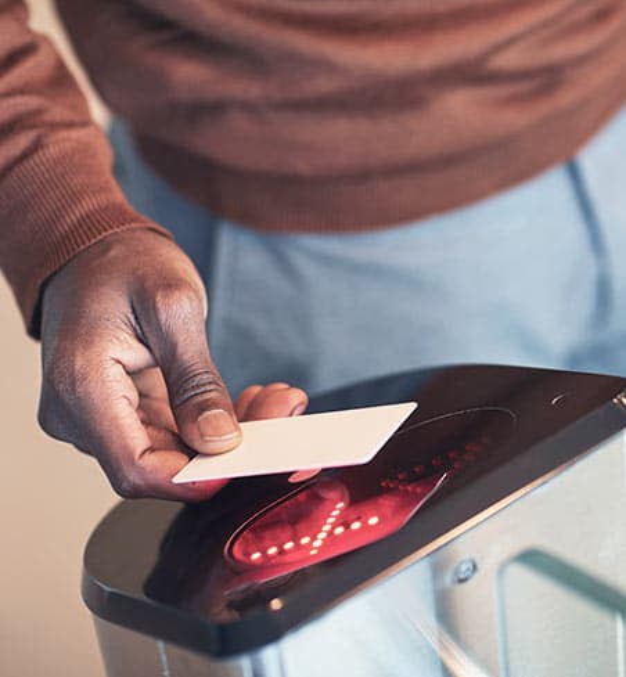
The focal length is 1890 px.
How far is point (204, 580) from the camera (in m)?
0.696
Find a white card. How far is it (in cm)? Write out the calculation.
Pixel: (303, 443)
Edge pixels: (173, 479), (414, 407)
Size in the image = √((414 − 173)² + (479 − 407)²) = 252 px
True size ≈ 9.8 cm
Distance from the camera = focal length × true size / size in the image = 1890 × 9.8 / 252 = 73.5 cm
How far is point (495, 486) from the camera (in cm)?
72.3
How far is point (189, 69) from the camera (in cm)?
95.5
